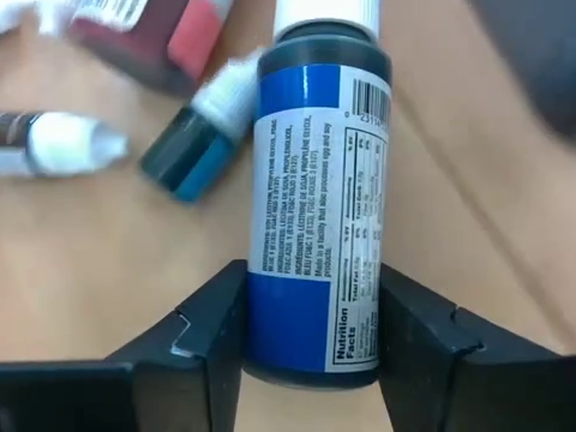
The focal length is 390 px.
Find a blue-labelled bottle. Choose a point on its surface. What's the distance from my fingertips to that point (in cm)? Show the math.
Where the fingertips would meet: pixel (312, 282), depth ≈ 10.9 cm
Blue-labelled bottle: pixel (318, 180), depth ≈ 8.3 cm
Ahead = object depth - fingertip depth = 8.3 - 10.9 = -2.6 cm
Right of the fingertips ≈ -0.1 cm
Down from the fingertips ≈ -2.6 cm
Distance = √(ahead² + right² + down²) = √((-2.6)² + (-0.1)² + (-2.6)²) = 3.7 cm
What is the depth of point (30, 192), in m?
0.124
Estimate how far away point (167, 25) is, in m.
0.095
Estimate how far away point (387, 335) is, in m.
0.084
